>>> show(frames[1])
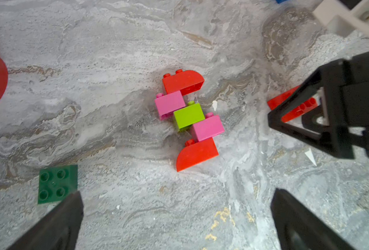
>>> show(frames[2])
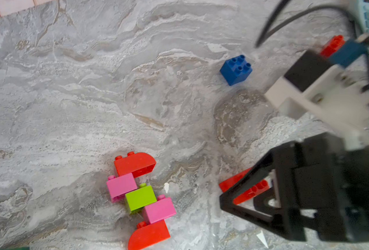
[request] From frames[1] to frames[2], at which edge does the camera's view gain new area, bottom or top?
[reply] Top
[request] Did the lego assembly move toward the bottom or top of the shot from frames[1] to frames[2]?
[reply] Bottom
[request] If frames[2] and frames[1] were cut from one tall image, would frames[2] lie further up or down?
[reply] Up
